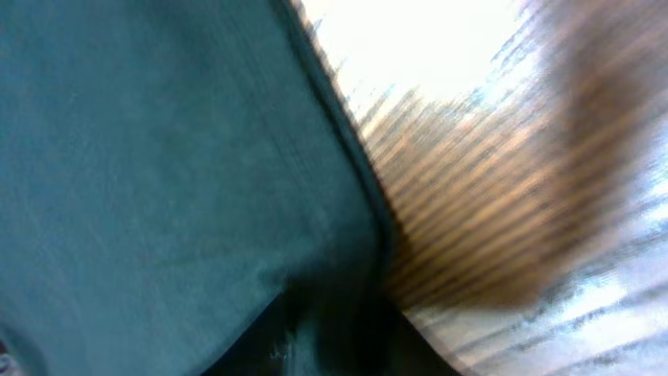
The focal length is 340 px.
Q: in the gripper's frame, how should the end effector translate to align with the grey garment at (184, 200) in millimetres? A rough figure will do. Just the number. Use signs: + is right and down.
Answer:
-46, -24
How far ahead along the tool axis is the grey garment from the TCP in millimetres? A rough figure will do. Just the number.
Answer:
22
